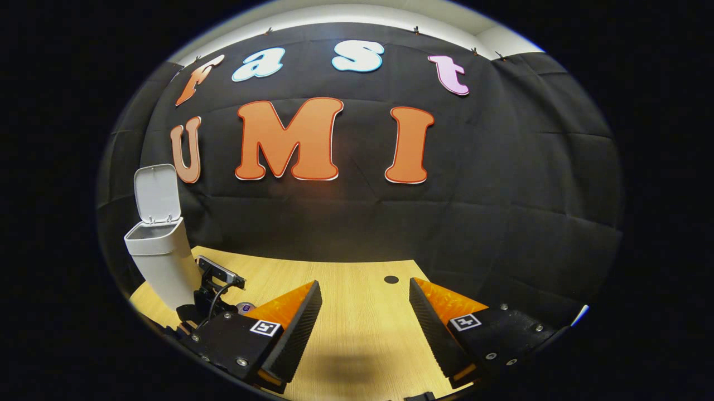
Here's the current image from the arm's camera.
What's the depth of point (380, 184) in this frame? (Unit: cm) No need to be exact. Reply in plain English. -> The camera is 55 centimetres from point (380, 184).
How far back from the lens is point (334, 292)? (Unit: cm) No need to be exact. Reply in plain English. -> About 48 centimetres.
How long would a straight line from point (334, 292) to point (236, 265) be? (Unit: cm) No need to be exact. Reply in plain English. -> 40 centimetres or so.
How far is point (380, 184) from point (506, 196)? (Unit: cm) No need to be exact. Reply in plain English. -> approx 60 centimetres
